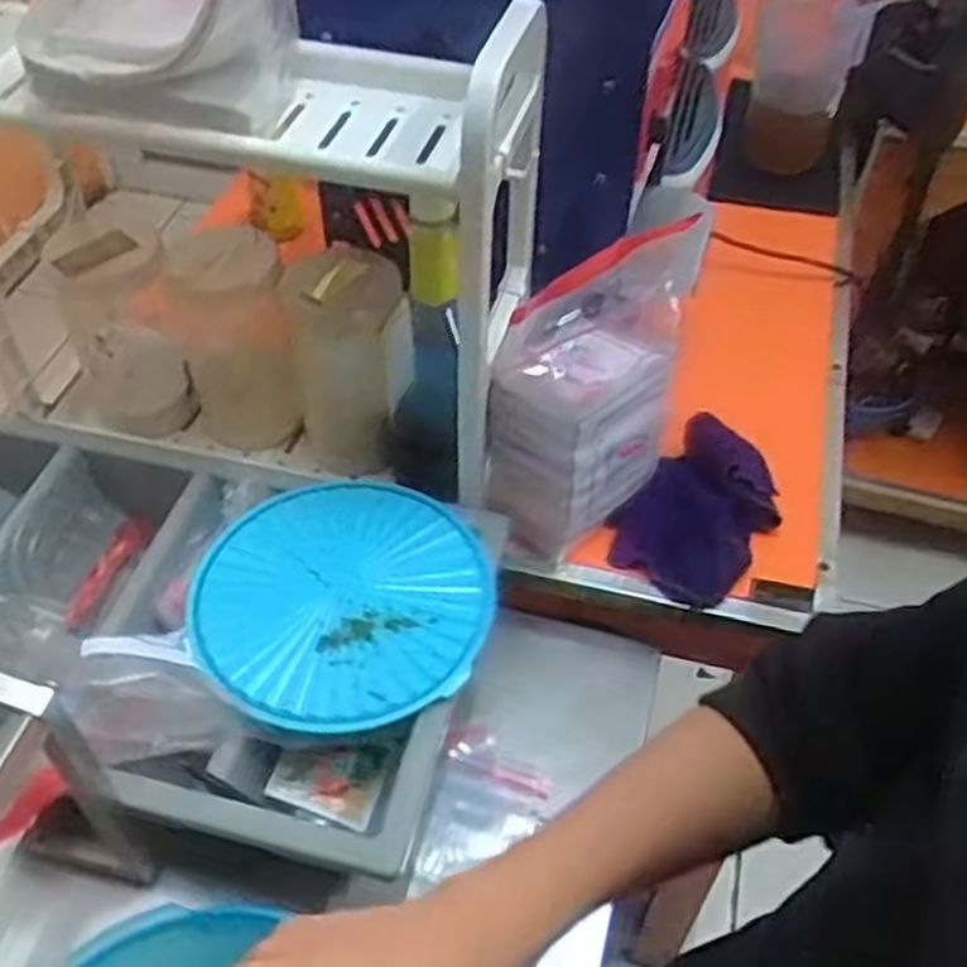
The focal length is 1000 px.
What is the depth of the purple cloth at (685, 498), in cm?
80.2
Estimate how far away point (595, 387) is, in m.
0.70
